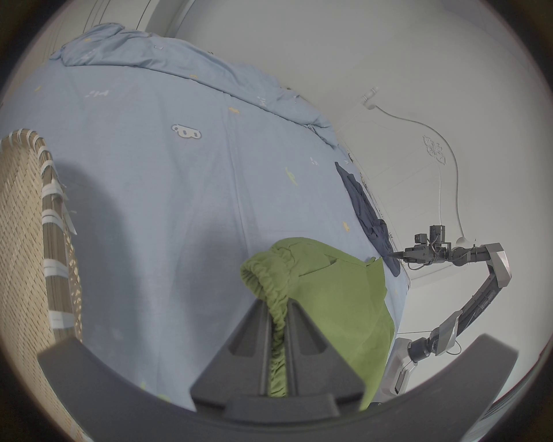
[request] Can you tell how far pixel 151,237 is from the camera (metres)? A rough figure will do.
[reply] approx. 0.12 meters
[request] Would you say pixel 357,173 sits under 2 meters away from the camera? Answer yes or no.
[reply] yes
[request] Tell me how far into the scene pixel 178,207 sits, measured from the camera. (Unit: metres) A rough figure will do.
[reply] approx. 0.15 meters
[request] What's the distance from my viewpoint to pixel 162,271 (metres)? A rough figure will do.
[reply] approx. 0.11 meters
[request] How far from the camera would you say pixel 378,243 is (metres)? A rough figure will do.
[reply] approx. 0.51 meters
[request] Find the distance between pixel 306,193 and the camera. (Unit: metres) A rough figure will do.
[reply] approx. 0.35 meters
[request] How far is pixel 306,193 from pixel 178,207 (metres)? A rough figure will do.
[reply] approx. 0.27 meters
